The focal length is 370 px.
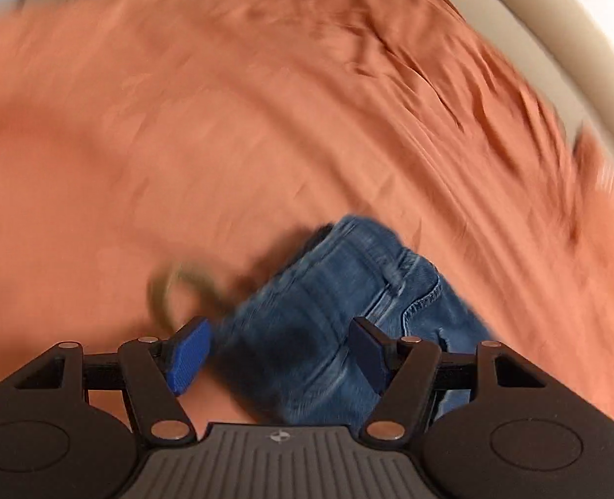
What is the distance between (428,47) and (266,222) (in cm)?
70.2

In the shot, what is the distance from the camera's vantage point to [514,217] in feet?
2.075

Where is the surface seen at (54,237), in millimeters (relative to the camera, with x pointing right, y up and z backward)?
(-122, 5, -147)

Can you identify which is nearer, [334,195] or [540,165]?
[334,195]

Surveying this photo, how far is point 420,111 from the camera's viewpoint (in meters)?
0.578

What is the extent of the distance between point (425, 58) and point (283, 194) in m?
0.638

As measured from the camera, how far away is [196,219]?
0.210m

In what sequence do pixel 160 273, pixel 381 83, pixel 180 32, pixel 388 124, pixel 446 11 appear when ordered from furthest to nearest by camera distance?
pixel 446 11 → pixel 381 83 → pixel 388 124 → pixel 180 32 → pixel 160 273

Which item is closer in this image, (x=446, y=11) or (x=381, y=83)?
(x=381, y=83)

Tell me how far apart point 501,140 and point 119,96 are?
32.08 inches

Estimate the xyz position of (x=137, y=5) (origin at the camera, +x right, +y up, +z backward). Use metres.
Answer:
(-0.163, 0.242, -0.273)

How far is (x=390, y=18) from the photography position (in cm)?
69.9

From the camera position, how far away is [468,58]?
0.719m

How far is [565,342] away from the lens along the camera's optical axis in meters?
0.520

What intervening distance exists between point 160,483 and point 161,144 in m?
0.212

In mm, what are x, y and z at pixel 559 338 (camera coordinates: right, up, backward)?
(440, -156, -508)

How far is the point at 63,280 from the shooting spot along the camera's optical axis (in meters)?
0.142

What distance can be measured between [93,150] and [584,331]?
907 mm

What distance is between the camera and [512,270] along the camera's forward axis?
0.497 meters

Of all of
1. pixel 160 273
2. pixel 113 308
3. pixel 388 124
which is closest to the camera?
pixel 113 308

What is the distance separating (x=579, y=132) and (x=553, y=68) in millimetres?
244

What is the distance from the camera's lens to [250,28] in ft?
1.241

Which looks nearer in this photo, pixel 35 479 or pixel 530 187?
pixel 35 479
